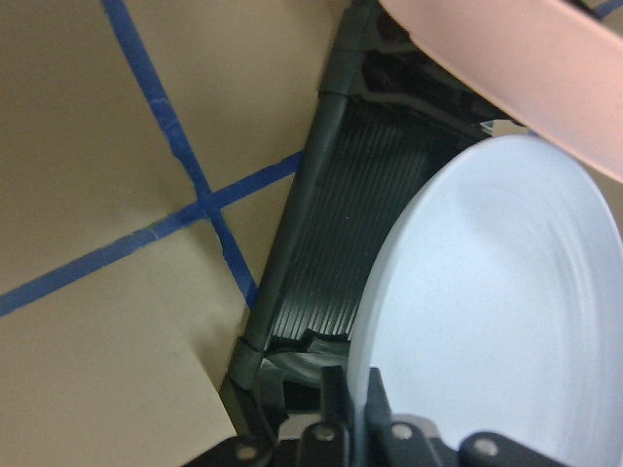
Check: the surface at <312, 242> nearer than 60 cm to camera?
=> yes
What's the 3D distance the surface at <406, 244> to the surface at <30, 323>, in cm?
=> They're about 18.3 cm apart.
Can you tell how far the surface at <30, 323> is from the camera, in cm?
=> About 21.5 cm.
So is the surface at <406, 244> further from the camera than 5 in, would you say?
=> yes
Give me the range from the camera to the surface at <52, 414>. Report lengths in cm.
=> Roughly 23.1 cm from the viewpoint.
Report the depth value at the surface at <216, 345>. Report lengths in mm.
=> It's 262 mm away.
